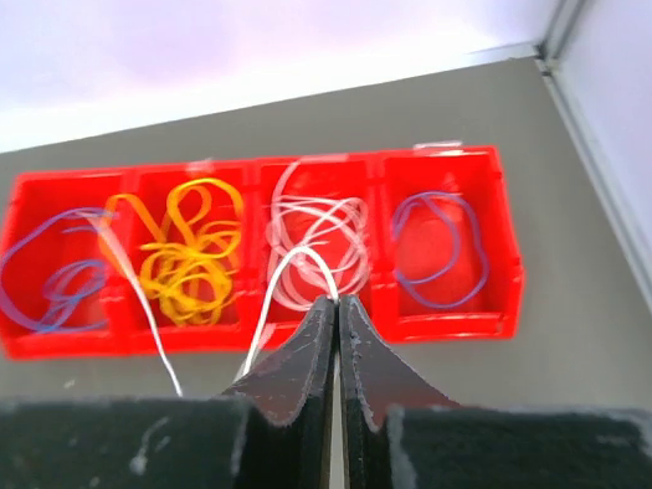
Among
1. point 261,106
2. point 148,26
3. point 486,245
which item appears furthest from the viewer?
point 261,106

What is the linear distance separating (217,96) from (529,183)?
39.6cm

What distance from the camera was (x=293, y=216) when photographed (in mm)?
532

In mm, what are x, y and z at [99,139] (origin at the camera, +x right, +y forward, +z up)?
(-281, 615, 131)

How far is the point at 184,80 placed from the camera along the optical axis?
605 mm

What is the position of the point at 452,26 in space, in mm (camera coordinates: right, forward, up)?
(158, 594, 272)

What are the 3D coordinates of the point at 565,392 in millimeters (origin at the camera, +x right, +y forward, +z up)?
(227, 449, -141)

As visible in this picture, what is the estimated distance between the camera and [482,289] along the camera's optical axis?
481 mm

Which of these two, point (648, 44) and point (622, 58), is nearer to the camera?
point (648, 44)

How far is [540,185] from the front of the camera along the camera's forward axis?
0.538m

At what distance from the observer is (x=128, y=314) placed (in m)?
0.453

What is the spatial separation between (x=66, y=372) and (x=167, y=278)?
0.444ft

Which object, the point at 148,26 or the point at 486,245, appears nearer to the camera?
the point at 486,245

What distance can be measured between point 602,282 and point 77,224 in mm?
574

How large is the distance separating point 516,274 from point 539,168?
190 mm

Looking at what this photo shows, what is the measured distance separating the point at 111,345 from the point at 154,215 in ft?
0.444

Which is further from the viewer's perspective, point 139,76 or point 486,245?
point 139,76

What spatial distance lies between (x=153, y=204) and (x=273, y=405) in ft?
1.562

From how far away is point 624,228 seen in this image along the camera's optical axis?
1.673 feet

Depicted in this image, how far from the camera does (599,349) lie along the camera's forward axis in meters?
0.462

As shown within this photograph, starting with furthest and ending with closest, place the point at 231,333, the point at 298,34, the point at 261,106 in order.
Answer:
1. the point at 261,106
2. the point at 298,34
3. the point at 231,333

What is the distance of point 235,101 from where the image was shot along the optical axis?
0.621 m

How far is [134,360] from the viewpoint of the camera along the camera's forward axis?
19.66 inches
